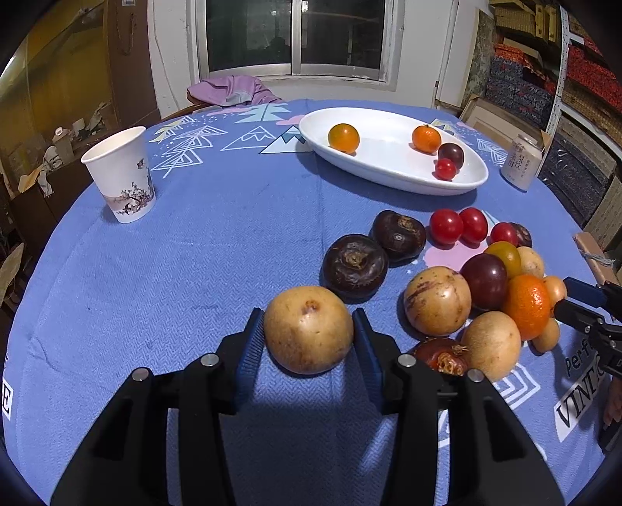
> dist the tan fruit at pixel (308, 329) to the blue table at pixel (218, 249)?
10.9 centimetres.
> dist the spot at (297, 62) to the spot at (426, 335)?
148.6 centimetres.
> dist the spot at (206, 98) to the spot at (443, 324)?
115.0 centimetres.
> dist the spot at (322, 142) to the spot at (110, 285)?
28.3 centimetres.
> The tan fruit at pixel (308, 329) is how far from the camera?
9.8 centimetres.
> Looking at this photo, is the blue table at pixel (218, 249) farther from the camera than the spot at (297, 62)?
Nope.
